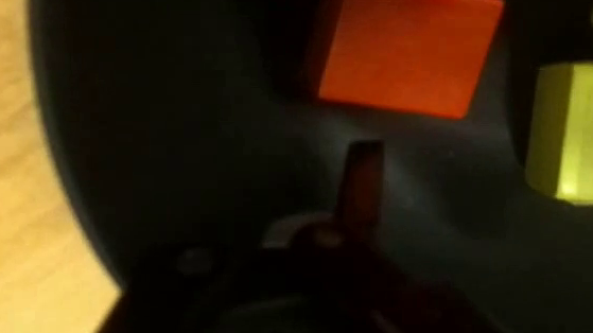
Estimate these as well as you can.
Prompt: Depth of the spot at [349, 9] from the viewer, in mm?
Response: 137

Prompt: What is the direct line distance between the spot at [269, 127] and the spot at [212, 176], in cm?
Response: 1.9

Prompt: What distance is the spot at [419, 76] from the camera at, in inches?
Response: 5.7

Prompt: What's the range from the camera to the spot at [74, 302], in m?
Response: 0.203

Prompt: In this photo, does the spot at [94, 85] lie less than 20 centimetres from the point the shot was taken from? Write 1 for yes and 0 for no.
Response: 1

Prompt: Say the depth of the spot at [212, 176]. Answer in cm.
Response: 13.9

